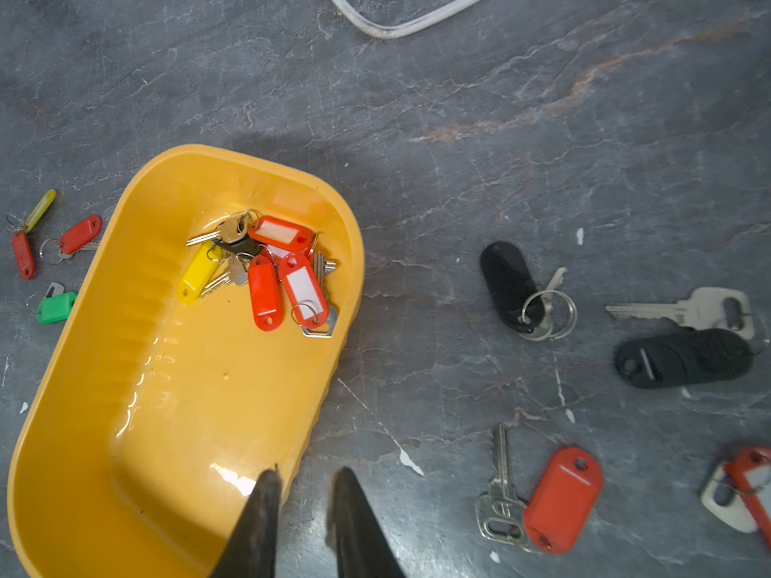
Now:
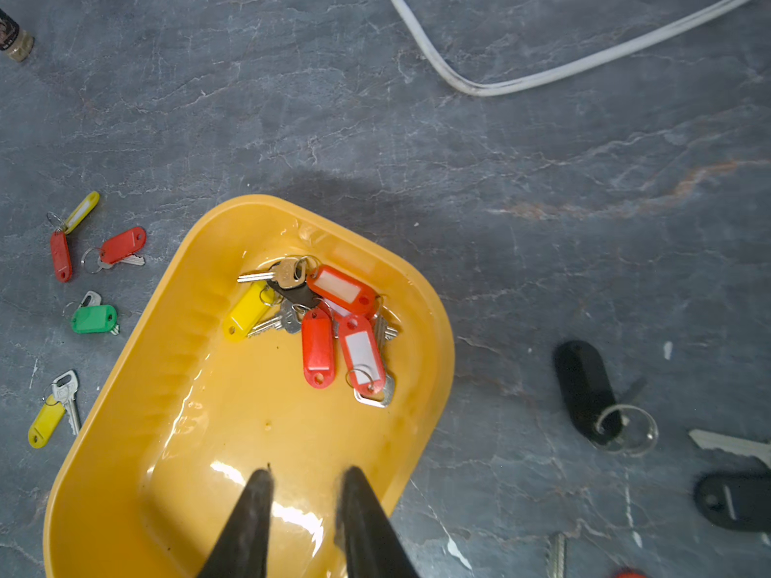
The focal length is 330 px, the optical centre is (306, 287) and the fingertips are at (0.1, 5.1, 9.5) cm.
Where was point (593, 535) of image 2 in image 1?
[530, 420]
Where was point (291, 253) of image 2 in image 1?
[234, 211]
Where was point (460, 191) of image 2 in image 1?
[383, 127]
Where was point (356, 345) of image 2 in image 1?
[297, 282]
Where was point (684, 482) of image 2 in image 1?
[606, 354]
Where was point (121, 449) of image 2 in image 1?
[82, 416]
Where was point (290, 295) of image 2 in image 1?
[235, 249]
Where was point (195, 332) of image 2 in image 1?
[148, 297]
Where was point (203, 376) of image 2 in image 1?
[161, 340]
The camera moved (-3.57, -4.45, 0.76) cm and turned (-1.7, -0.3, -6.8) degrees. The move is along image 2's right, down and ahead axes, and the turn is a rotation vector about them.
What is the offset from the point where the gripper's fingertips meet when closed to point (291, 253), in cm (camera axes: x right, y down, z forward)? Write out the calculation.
Match in image 1: (234, 211)
Lens distortion: small
Without the rotation = (234, 211) rotated by (1.7, 0.3, 6.8) degrees = (245, 193)
Disparity in y = 193 - 253 = -60 px
Pixels from centre = 193 - 287 = -94 px
Depth = (focal length * move down - pixels from centre * move ahead) / disparity = (330 * (-4.45) - (-94) * 0.76) / (-60) = (-1468.5 - (-71.44)) / (-60) = -1397.06 / (-60) = 23.3 cm
Right of the camera: about -1.0 cm
Down from the camera: about -2.2 cm
From the fingertips = (right, down, depth) - fingertips = (-1.0, -2.2, 23.3) - (0.1, 5.1, 9.5) = (-1.1, -7.3, 13.8) cm
Between the fingers? no
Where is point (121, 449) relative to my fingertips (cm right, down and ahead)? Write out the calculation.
Match in image 1: (82, 416)
Lens distortion: small
Without the rotation = (82, 416) rotated by (1.7, 0.3, 6.8) degrees = (74, 378)
Disparity in y = 378 - 449 = -71 px
Pixels from centre = 378 - 287 = 91 px
Depth = (focal length * move down - pixels from centre * move ahead) / disparity = (330 * (-4.45) - 91 * 0.76) / (-71) = (-1468.5 - 69.16) / (-71) = -1537.66 / (-71) = 21.7 cm
Right of the camera: about -12.2 cm
Down from the camera: about 9.9 cm
From the fingertips = (right, down, depth) - fingertips = (-12.2, 9.9, 21.7) - (0.1, 5.1, 9.5) = (-12.3, 4.8, 12.2) cm
Between the fingers? no
